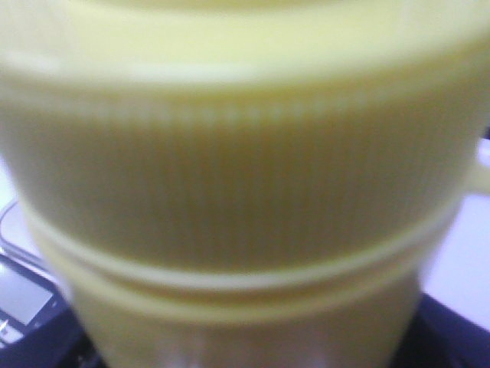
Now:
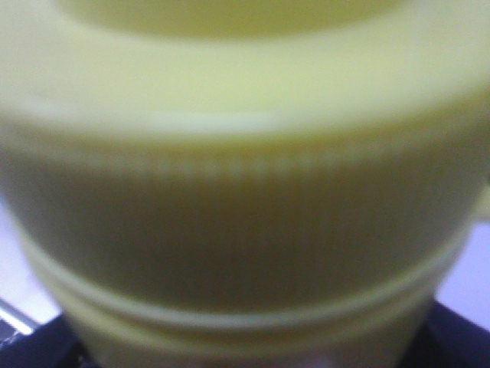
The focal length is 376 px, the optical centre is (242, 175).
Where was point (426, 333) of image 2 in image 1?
on the gripper
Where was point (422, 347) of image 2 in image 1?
on the gripper
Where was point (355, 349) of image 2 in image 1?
on the gripper
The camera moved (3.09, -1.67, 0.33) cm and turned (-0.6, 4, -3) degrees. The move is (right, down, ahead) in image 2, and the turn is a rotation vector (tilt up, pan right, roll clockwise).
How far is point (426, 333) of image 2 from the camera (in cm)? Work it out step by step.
Match in image 1: it moves with the camera, so can't triangulate
Estimated depth ~ 6.2 cm
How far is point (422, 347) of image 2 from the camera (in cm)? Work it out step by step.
Match in image 1: it moves with the camera, so can't triangulate
Estimated depth ~ 6.5 cm
